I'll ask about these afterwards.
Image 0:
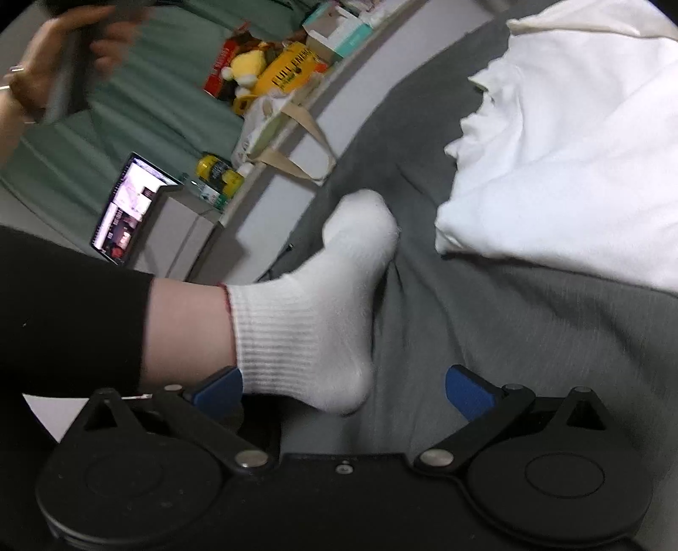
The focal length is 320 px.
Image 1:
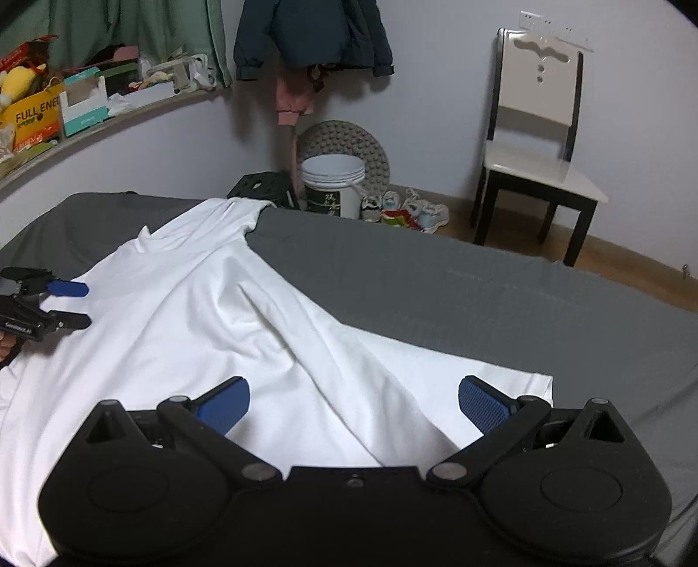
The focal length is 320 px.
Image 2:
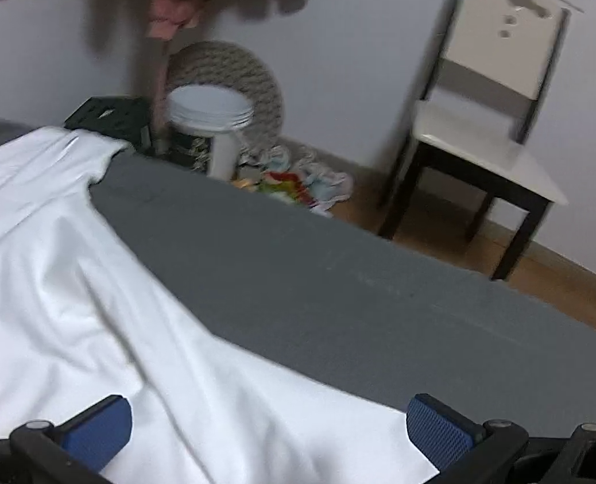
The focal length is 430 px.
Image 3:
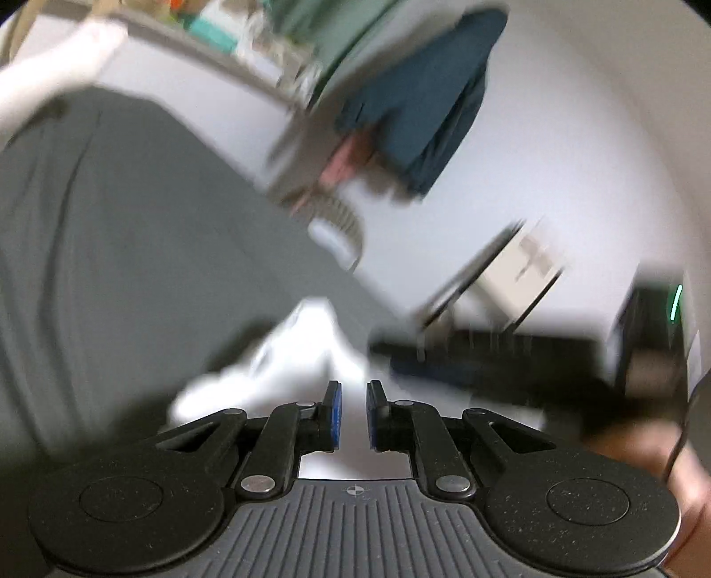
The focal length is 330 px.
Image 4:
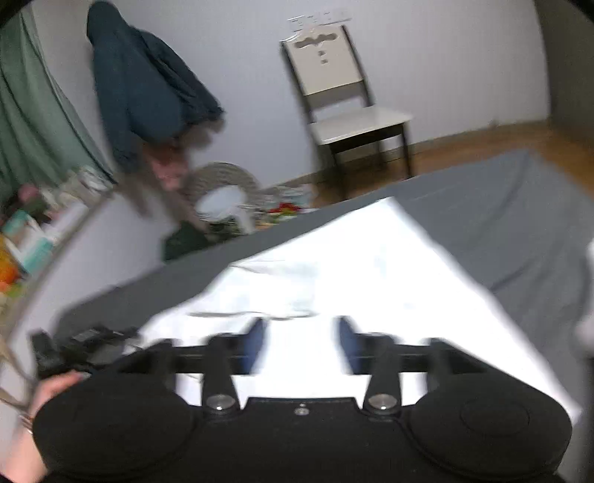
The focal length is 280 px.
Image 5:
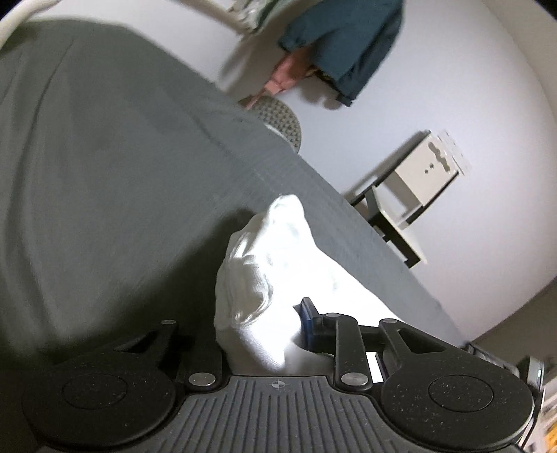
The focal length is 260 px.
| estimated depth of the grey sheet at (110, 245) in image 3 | 17.6 centimetres. |
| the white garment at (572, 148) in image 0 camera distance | 12.1 centimetres. |
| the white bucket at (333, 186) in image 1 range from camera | 111.2 centimetres. |
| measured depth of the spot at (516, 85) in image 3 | 119.7 centimetres. |
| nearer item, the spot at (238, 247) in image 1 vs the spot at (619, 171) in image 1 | The spot at (238, 247) in image 1. |
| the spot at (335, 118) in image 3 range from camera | 140.1 centimetres. |
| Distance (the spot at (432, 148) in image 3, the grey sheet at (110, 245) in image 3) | 133.9 centimetres. |
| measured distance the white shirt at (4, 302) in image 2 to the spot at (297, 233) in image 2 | 22.9 centimetres. |
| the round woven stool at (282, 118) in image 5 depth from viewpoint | 142.6 centimetres. |
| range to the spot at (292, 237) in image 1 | 36.7 centimetres. |
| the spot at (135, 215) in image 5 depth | 13.9 centimetres. |
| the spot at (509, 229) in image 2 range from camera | 142.5 centimetres. |
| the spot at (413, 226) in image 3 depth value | 157.5 centimetres. |
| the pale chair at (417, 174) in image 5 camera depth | 134.8 centimetres. |
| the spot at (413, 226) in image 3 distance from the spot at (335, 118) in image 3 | 65.6 centimetres. |
